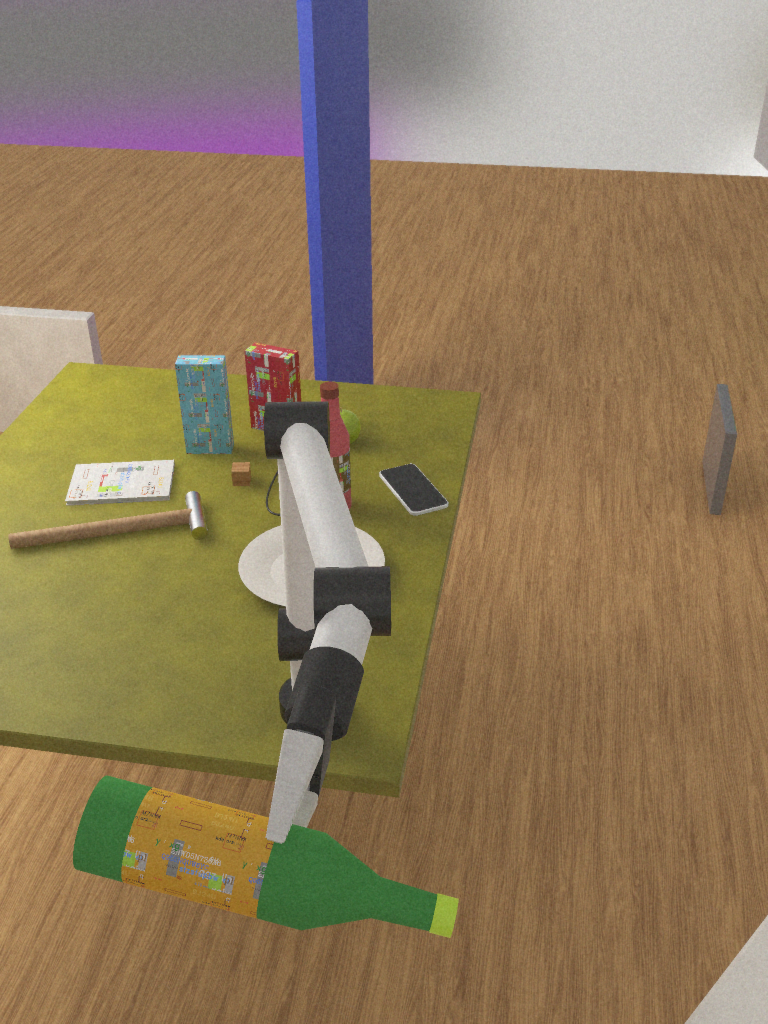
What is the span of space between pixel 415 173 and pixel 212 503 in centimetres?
433.8

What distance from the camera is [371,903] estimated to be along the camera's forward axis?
32.71 inches

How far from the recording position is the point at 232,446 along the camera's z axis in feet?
6.55

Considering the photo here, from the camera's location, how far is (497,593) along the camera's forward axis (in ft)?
9.04

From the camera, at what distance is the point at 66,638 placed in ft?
5.11

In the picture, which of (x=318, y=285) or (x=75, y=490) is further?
(x=318, y=285)

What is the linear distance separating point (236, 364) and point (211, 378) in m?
2.00

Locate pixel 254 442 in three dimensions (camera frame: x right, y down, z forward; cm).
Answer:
(-24.6, -13.2, 202.1)

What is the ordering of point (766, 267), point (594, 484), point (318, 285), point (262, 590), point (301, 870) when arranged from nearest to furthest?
point (301, 870)
point (262, 590)
point (318, 285)
point (594, 484)
point (766, 267)

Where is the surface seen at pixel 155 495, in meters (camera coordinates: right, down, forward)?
(-0.398, -0.029, 1.854)

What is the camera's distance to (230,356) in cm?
391.8

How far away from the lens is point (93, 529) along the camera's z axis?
68.97 inches

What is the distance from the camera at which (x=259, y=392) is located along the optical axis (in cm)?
201.1

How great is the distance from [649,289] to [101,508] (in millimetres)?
3157

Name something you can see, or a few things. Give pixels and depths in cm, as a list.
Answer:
- hammer [119,526]: 176.0 cm
- phone [413,489]: 186.7 cm

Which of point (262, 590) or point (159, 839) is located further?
point (262, 590)

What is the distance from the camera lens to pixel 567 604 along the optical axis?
2.72 m

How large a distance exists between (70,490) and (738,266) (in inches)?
141.61
